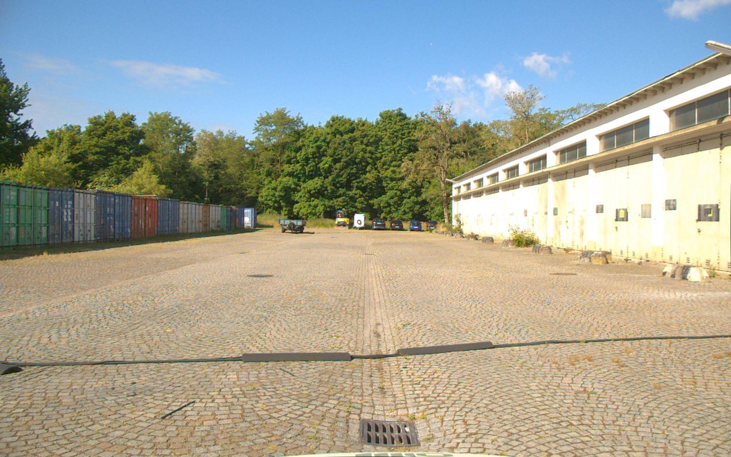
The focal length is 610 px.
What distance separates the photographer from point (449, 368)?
21.3 ft

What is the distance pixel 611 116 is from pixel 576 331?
1824 cm

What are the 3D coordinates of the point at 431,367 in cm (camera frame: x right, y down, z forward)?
(65, 147, 665)

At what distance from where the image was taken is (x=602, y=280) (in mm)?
14529

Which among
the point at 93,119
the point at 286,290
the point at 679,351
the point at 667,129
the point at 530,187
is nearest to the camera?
the point at 679,351

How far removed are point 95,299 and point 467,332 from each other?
7.26 meters

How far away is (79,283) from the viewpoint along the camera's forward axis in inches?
573

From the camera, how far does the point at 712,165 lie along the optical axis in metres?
17.6

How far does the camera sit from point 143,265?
2001cm

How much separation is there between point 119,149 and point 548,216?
6092 cm

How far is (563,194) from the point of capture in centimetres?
3079

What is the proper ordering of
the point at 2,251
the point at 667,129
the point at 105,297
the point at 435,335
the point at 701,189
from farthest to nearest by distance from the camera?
the point at 2,251
the point at 667,129
the point at 701,189
the point at 105,297
the point at 435,335

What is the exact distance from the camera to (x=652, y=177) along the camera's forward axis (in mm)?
21232

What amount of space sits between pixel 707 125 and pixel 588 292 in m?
8.00

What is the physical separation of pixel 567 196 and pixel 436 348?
24599 millimetres

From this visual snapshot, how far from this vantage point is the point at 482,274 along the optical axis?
16.7 metres

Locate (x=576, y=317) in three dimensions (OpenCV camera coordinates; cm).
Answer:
(313, 135, 940)

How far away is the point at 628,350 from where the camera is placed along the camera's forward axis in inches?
279

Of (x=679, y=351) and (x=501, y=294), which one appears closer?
(x=679, y=351)

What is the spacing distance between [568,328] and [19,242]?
76.3 feet

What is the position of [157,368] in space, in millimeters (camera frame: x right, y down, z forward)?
(-2188, 1402, 6298)

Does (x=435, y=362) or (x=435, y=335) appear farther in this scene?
(x=435, y=335)
